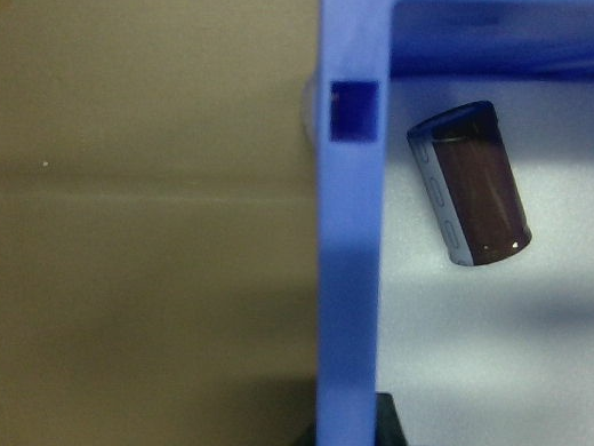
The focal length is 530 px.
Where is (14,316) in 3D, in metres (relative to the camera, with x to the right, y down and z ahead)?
(-0.121, 0.040, 0.229)

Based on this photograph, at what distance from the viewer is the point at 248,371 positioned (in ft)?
0.765

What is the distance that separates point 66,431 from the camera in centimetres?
24.1

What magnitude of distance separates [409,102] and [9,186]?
163mm

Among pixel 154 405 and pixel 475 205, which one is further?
pixel 154 405

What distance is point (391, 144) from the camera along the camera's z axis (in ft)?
0.676

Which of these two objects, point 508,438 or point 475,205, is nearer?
point 475,205

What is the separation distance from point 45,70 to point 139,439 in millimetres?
163

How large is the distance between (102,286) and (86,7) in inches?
4.34

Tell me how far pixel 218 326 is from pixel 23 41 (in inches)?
5.34

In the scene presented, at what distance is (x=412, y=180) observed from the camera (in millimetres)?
207

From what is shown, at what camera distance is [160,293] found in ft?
0.742

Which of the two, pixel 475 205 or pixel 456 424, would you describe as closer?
pixel 475 205

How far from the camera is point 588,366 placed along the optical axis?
223 mm

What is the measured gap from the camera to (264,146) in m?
0.214

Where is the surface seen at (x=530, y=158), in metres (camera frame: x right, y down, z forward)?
(0.092, -0.025, 0.204)

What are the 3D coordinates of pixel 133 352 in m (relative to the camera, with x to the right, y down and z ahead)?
(-0.071, 0.057, 0.232)

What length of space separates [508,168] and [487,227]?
22mm

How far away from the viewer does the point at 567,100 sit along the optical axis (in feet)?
0.658

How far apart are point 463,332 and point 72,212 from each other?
0.170 metres

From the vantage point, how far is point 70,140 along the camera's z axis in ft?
0.702
